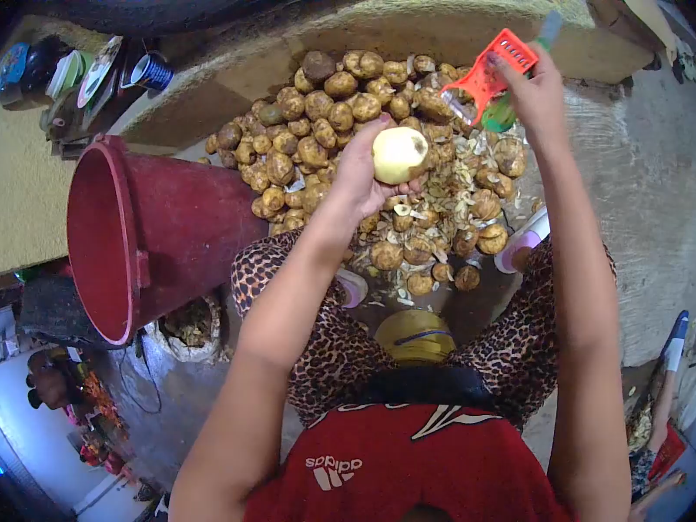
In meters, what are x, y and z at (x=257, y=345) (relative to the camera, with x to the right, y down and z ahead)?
(-0.101, 0.094, 0.279)

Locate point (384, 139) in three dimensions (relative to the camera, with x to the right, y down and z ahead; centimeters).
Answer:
(3.6, -12.5, 25.5)

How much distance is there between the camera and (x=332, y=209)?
274mm

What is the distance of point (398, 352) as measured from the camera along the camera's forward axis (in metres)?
0.50

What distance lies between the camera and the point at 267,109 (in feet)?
1.94

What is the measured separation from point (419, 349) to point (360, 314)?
328mm

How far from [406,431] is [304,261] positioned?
0.672 feet

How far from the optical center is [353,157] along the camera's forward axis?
262mm

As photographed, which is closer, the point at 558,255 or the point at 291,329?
the point at 558,255

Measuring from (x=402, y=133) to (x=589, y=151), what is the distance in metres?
0.68

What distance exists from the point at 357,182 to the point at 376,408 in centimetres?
24.3

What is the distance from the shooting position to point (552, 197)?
0.20 meters

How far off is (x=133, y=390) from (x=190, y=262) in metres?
1.62

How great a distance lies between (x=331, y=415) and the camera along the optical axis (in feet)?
0.82

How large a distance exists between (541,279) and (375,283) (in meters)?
0.51

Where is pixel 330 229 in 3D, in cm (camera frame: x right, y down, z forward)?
(-1.8, -3.3, 27.8)

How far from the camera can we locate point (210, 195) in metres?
0.54

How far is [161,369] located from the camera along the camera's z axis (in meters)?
1.10

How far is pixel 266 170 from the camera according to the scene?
2.104 ft
